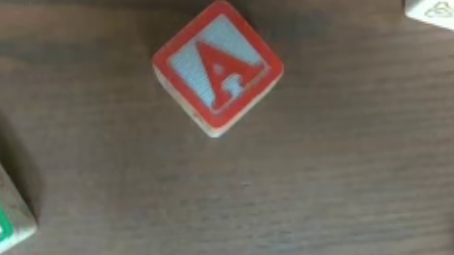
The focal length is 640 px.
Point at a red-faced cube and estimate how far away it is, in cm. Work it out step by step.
Location: (216, 65)
Opposite edges: (178, 103), (255, 33)
Size in the image = sqrt((255 - 178)**2 + (103 - 33)**2) = 104 px
Actual size ~ 3.1 cm
Distance = focal length * actual size / size in the image = 640 * 3.1 / 104 = 19.1 cm
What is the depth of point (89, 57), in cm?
21.6
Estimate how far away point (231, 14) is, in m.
0.193
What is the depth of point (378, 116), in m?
0.231
